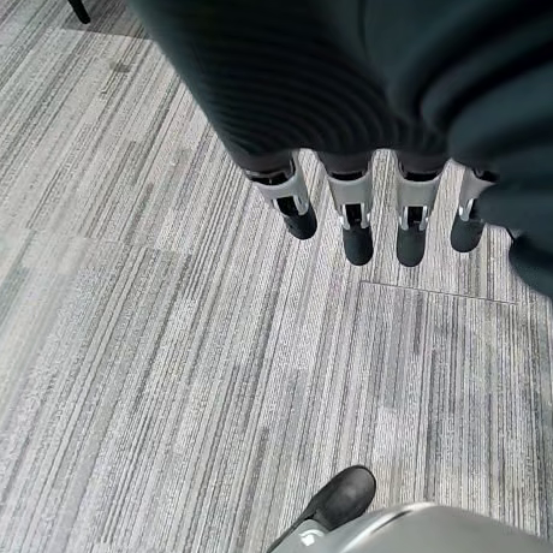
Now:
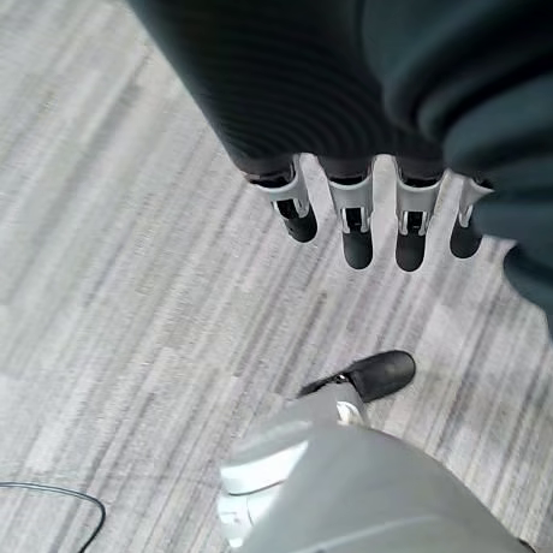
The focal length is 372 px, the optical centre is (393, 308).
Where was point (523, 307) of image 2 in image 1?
[458, 388]
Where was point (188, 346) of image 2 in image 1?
[123, 538]
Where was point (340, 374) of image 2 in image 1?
[303, 519]
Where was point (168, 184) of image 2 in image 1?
[75, 364]
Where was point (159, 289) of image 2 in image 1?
[79, 481]
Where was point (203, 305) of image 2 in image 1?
[134, 485]
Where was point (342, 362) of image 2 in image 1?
[299, 500]
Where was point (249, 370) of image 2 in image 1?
[199, 544]
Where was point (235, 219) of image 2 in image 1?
[155, 381]
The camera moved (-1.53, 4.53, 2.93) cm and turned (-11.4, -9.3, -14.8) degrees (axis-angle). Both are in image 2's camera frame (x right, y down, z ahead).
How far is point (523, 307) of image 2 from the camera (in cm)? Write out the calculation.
In image 1: (458, 388)
Lens distortion: small
Corrected for the turn = (458, 388) rotated by (11.4, 9.3, 14.8) degrees = (506, 337)
Parallax in y = 337 - 307 = 30 px
Pixels from centre = 337 - 308 = 29 px
Depth = (focal length * move down - pixels from centre * move ahead) / parallax = (372 * 4.53 - 29 * 2.93) / 30 = (1685.16 - 84.97) / 30 = 1600.19 / 30 = 53.3 cm
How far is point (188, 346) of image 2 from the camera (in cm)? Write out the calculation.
In image 1: (123, 538)
Lens distortion: small
Corrected for the turn = (123, 538) rotated by (11.4, 9.3, 14.8) degrees = (190, 375)
Parallax in y = 375 - 346 = 29 px
Pixels from centre = 375 - 308 = 67 px
Depth = (focal length * move down - pixels from centre * move ahead) / parallax = (372 * 4.53 - 67 * 2.93) / 29 = (1685.16 - 196.31) / 29 = 1488.85 / 29 = 51.3 cm
